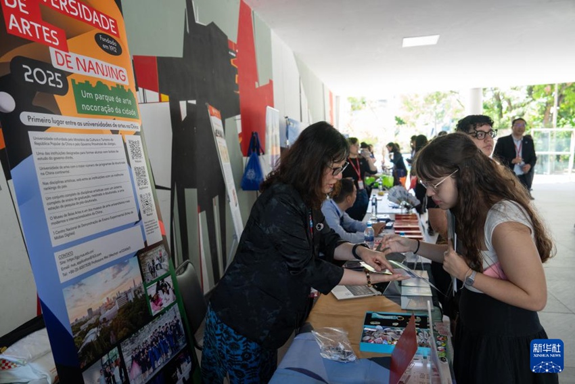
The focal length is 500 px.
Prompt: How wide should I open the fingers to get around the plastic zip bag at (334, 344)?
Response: About 0.13 m

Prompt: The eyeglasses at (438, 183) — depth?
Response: About 1.80 m

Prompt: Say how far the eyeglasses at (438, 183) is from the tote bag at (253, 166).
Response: About 2.75 m

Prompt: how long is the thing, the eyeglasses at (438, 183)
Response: About 0.14 m

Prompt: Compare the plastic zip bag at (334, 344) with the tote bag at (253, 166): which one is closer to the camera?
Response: The plastic zip bag

